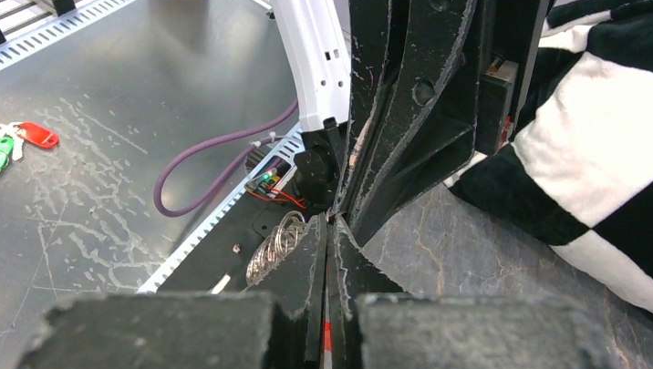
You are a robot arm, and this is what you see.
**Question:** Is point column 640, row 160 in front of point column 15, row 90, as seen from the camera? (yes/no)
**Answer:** yes

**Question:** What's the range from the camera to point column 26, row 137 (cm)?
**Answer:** Its depth is about 46 centimetres.

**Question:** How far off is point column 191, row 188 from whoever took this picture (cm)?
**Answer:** That's 48 centimetres.

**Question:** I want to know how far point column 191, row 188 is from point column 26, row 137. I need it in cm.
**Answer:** It's about 20 centimetres.

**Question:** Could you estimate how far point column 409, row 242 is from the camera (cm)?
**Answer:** 52 centimetres, roughly.

